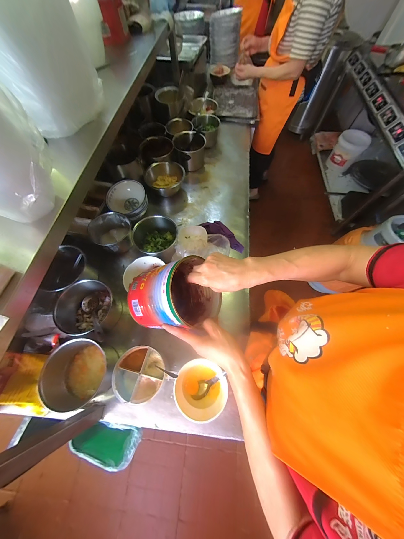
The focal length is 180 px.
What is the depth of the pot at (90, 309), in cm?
53.9
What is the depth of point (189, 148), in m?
0.819
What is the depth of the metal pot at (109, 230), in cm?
68.3
